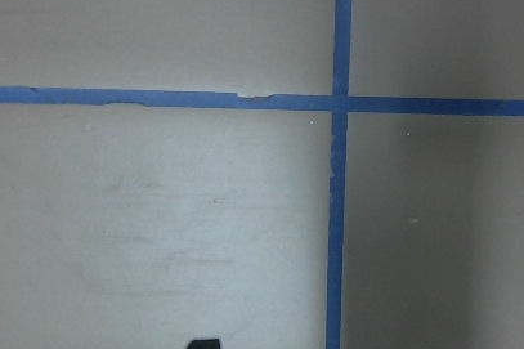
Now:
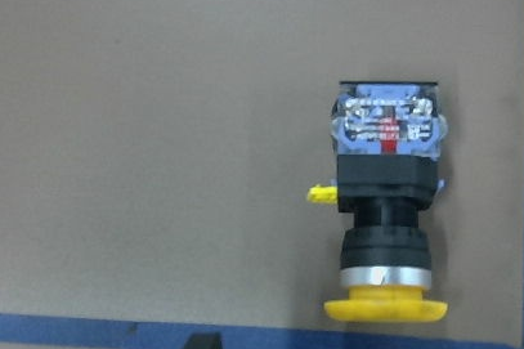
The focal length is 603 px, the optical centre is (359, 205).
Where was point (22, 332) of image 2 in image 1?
[439, 107]
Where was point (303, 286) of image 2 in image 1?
out of view
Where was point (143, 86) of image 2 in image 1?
out of view
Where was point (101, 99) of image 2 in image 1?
out of view
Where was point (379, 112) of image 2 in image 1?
out of view
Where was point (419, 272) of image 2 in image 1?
out of view
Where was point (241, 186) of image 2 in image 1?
out of view
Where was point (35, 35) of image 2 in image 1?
out of view
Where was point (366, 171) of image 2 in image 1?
out of view
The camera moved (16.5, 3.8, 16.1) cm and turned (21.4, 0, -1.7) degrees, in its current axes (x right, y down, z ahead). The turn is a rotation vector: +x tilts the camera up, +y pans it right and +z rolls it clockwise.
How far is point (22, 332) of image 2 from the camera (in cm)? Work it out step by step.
Match in image 1: (439, 107)
Lens distortion: small
Corrected for the turn = (439, 107) rotated by (-21.4, 0, 1.7) degrees = (439, 337)
Parallax in x = 439 − 22 = 417 px
Pixels from centre = 439 − 359 = 80 px
Depth = (focal length × move right − pixels from centre × move ahead) ÷ parallax = (603 × 16.5 − 80 × 16.1) ÷ 417 = (9949.5 − 1288) ÷ 417 = 8661.5 ÷ 417 = 20.8 cm
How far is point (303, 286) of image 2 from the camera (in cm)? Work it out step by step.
Match in image 1: out of view, so can't triangulate
Depth ≈ 21.1 cm
